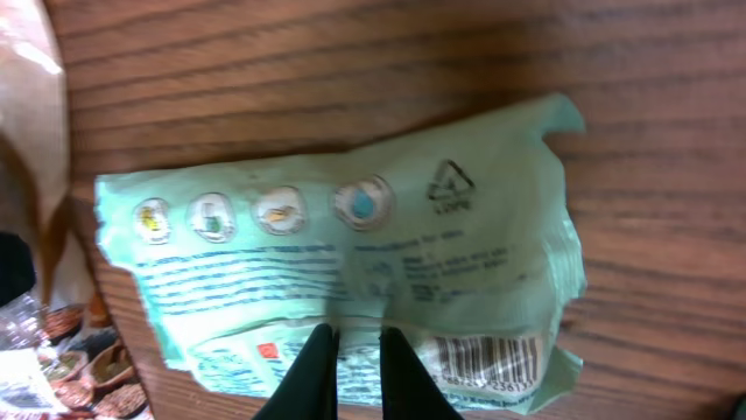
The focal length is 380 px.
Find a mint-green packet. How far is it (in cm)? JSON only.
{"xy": [349, 233], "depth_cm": 8.7}
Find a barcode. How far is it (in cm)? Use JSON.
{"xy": [495, 357], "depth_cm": 8.9}
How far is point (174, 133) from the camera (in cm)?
11.3
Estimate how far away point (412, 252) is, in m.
0.086
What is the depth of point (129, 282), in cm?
14.3
